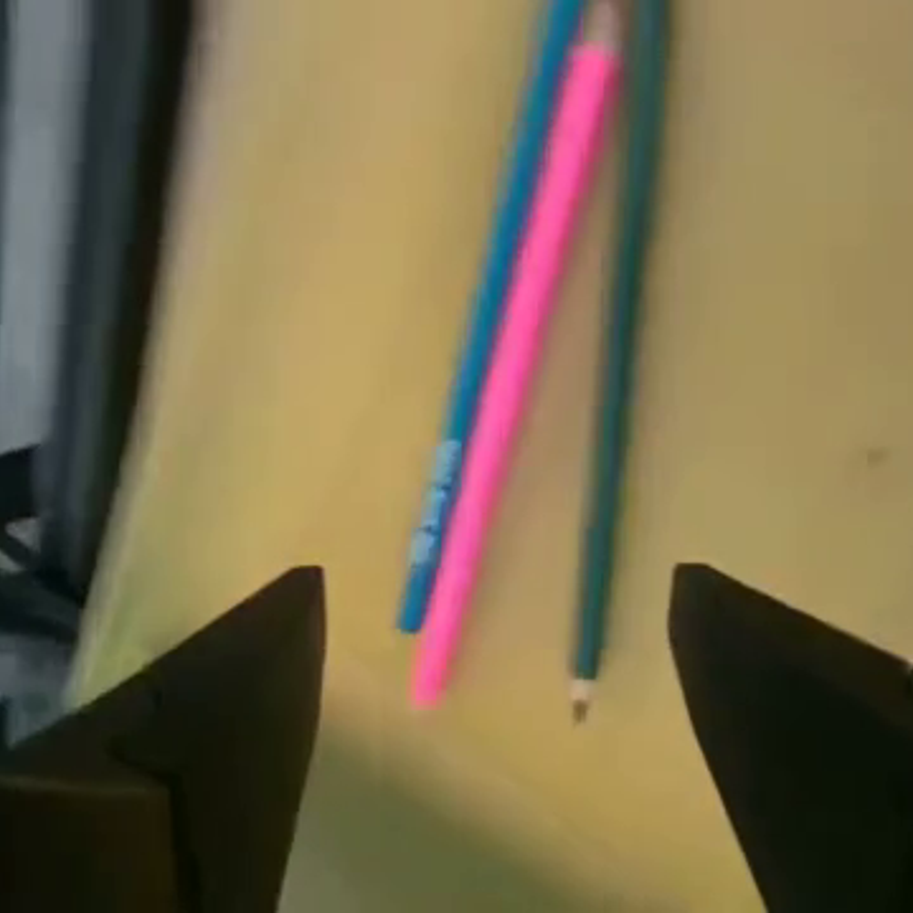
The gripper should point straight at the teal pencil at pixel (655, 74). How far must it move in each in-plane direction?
0.032 meters right, 0.071 meters up.
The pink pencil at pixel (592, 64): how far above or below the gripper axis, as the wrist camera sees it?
0.074 meters up.
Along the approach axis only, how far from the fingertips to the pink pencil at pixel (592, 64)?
About 0.074 meters.
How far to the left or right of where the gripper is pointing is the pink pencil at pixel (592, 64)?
0.021 meters right.
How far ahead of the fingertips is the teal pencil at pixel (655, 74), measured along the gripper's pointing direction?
About 0.069 meters.
